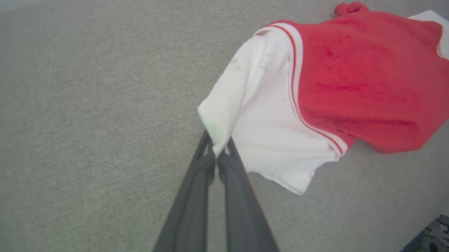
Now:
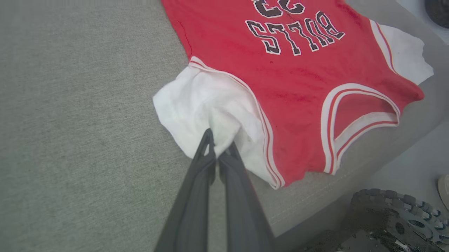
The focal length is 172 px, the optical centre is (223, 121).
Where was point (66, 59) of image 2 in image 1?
[117, 154]
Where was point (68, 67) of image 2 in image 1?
[122, 165]
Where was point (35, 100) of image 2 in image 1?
[99, 215]
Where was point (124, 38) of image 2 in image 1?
[176, 116]
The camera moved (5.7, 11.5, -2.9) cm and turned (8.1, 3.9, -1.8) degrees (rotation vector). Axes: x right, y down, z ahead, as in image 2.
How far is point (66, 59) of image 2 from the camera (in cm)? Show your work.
In image 1: (117, 154)
Lens distortion: too large to triangulate
Depth ≈ 17.3 cm
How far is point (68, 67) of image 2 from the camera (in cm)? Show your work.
In image 1: (122, 165)
Lens distortion: too large to triangulate
Depth ≈ 17.0 cm
